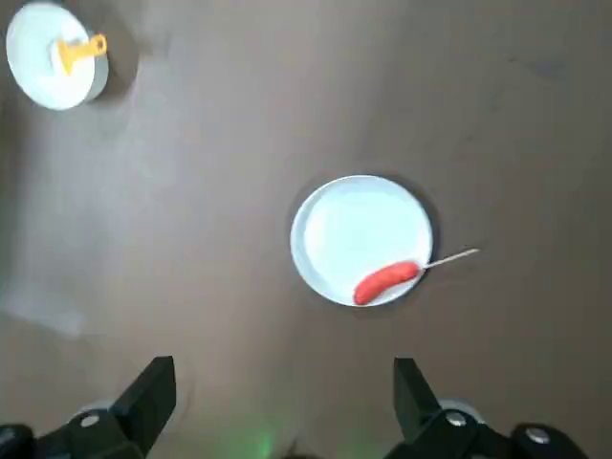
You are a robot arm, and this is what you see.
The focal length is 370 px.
How far apart, point to point, are the sausage at (386, 282) and pixel (389, 180)?
a) 0.134 metres
b) 0.084 metres
c) 0.214 metres
Answer: a
Tell me the distance between the camera and the plate at (330, 230).
a) 0.292 metres
b) 0.504 metres
c) 0.169 metres
d) 0.098 metres
Answer: b
I'd like the distance from the camera to pixel (389, 180).
a) 0.885 metres
b) 0.479 metres
Answer: b
I'd like the distance from the camera to the sausage at (386, 282).
a) 0.488 metres
b) 0.779 metres
c) 0.306 metres
d) 1.244 metres
Answer: a
How much farther into the scene does pixel (40, 247) lie than pixel (335, 145)?
a) 0.111 metres
b) 0.211 metres
Answer: a
Guess how far pixel (214, 147) is from the lens.
a) 0.246 metres
b) 0.502 metres
Answer: b
